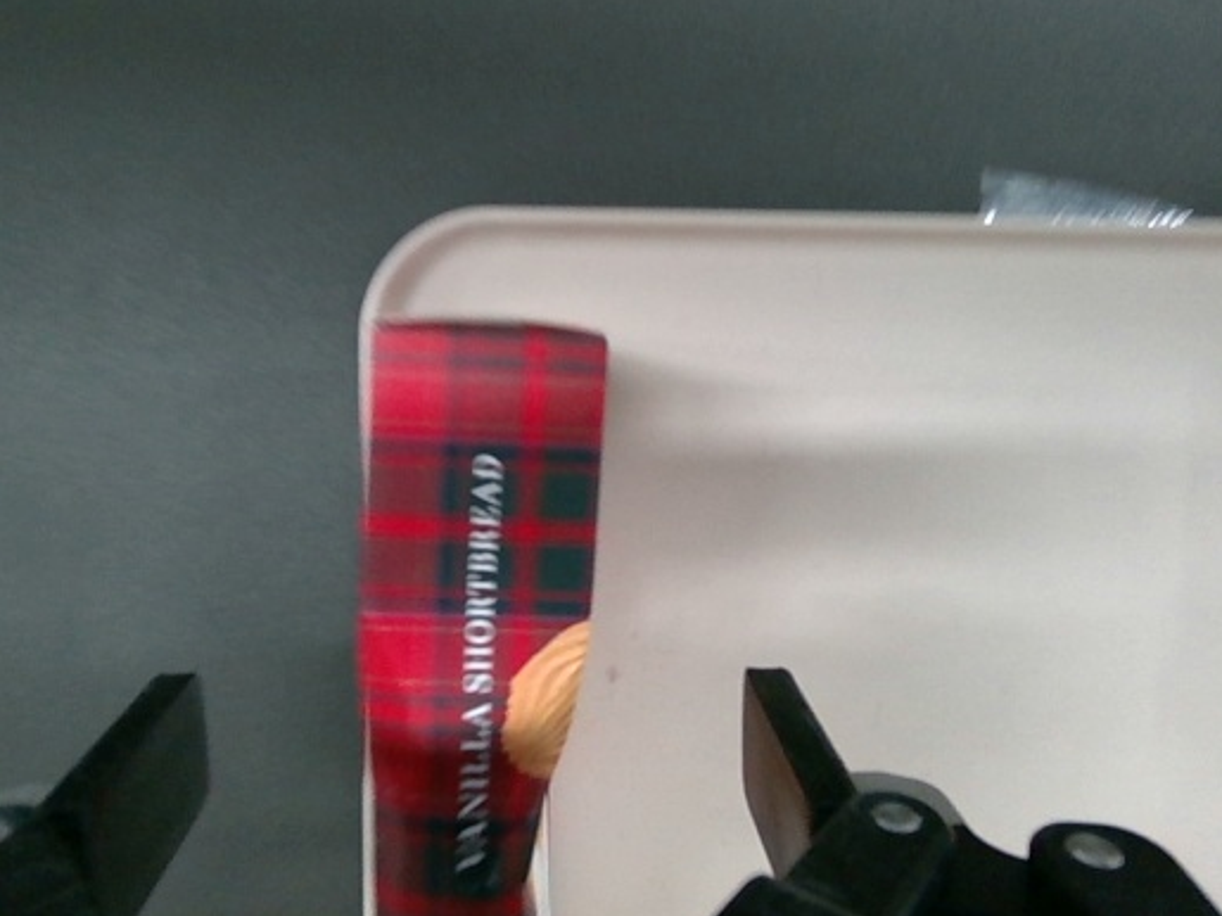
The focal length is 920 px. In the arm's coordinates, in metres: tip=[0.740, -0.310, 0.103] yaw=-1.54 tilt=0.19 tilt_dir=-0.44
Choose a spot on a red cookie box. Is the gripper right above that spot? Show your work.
Red cookie box: pixel (482, 584)
Where the gripper would land: (467, 677)
Error right in the image ~ 0.003 m
Error up in the image ~ 0.019 m
Image right, in the arm's axes = (cos(yaw), sin(yaw)) = (cos(-1.54), sin(-1.54)) = (0.031, -1.000)
Image up, in the arm's axes = (-sin(yaw), cos(yaw)) = (1.000, 0.031)
Move = error right * image right + error up * image up = 0.003 * (0.031, -1.000) + 0.019 * (1.000, 0.031) = (0.019, -0.002) m
New position = tip + move = (0.740, -0.310) + (0.019, -0.002) = (0.759, -0.312) m
Distance to move = sqrt(0.019**2 + (-0.002)**2) = 0.019 m
Lined up (within 0.02 m)? 0.019 < 0.02, so yes
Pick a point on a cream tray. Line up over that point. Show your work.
Cream tray: pixel (909, 511)
Where the gripper would land: (467, 677)
Error right in the image ~ 0.131 m
Error up in the image ~ 0.013 m
Image right, in the arm's axes = (cos(yaw), sin(yaw)) = (cos(-1.54), sin(-1.54)) = (0.031, -1.000)
Image up, in the arm's axes = (-sin(yaw), cos(yaw)) = (1.000, 0.031)
Move = error right * image right + error up * image up = 0.131 * (0.031, -1.000) + 0.013 * (1.000, 0.031) = (0.017, -0.131) m
New position = tip + move = (0.740, -0.310) + (0.017, -0.131) = (0.757, -0.441) m
Distance to move = sqrt(0.017**2 + (-0.131)**2) = 0.132 m
Lined up before moving (within 0.02 m)? 0.132 >= 0.02, so no
